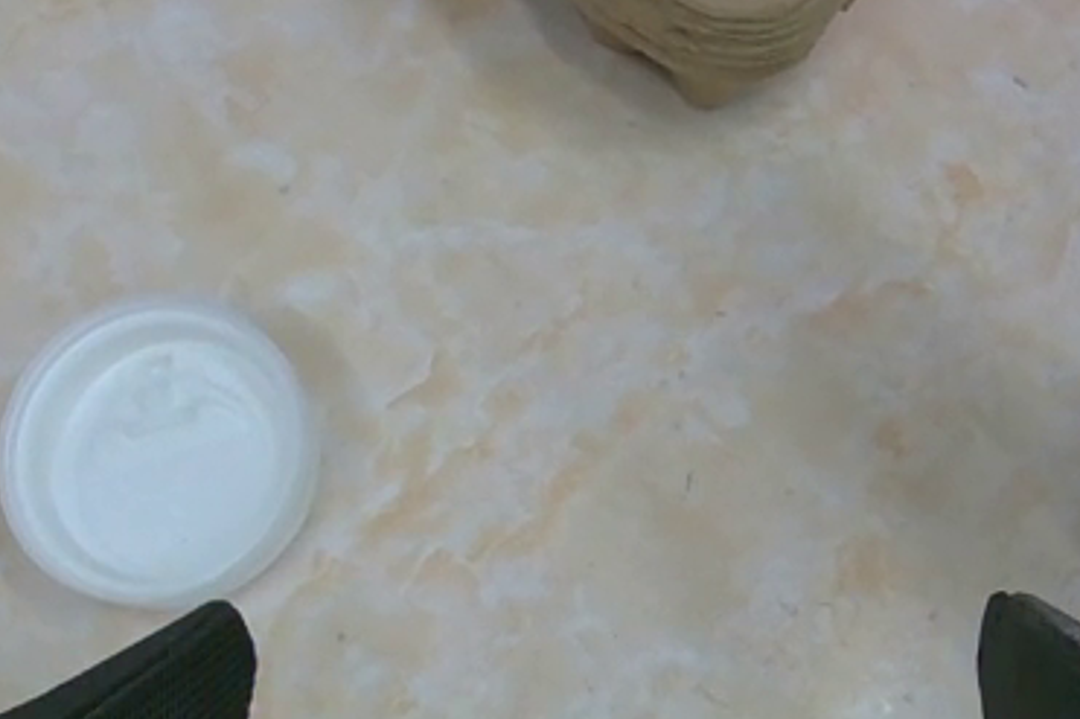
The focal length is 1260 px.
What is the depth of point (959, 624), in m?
0.41
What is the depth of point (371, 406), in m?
0.42
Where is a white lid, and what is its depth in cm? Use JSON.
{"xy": [161, 449], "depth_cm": 38.1}
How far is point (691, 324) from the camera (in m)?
0.44
